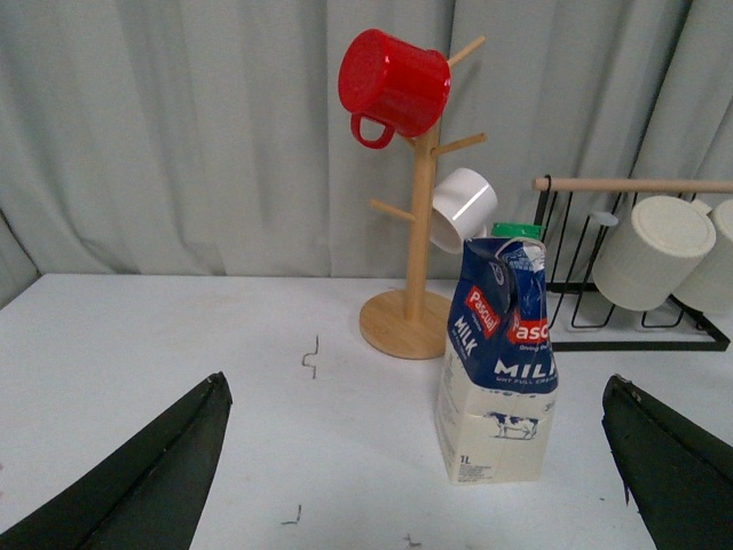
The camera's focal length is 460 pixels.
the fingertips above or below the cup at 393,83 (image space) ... below
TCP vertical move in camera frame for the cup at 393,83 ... up
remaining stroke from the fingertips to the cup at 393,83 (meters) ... 0.293
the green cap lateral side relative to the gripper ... right
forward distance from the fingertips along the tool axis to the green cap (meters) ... 0.201
